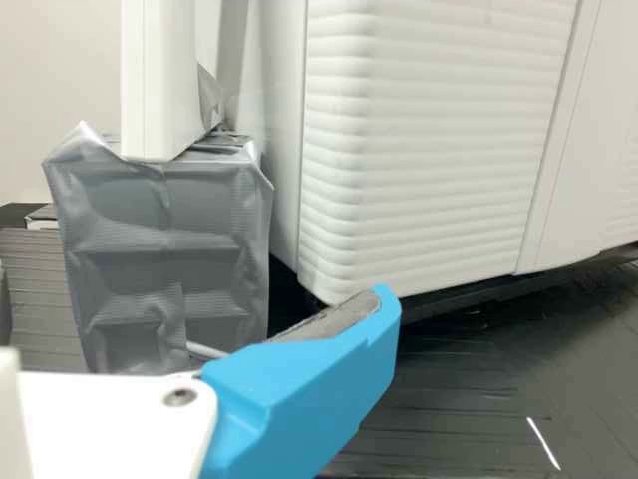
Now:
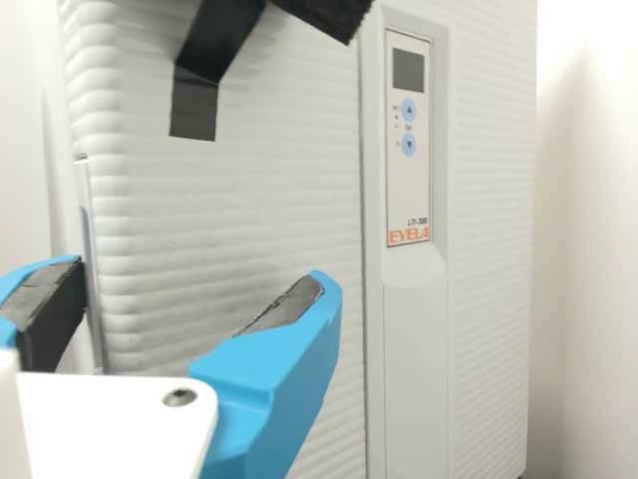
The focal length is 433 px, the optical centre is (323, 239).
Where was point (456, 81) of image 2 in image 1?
out of view
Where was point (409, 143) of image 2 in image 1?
out of view
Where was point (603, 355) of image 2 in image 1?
out of view
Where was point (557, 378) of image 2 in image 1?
out of view
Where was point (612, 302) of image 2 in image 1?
out of view
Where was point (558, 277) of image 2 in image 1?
out of view
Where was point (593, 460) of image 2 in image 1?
out of view
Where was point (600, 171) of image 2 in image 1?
out of view
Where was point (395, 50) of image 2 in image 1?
out of view
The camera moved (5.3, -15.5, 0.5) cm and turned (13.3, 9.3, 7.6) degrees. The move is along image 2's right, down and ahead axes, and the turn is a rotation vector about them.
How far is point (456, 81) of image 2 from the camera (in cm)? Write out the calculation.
Same point in image 1: out of view, so can't triangulate
Depth ≈ 24.5 cm
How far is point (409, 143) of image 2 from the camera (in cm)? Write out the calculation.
Same point in image 1: out of view, so can't triangulate
Depth ≈ 22.9 cm
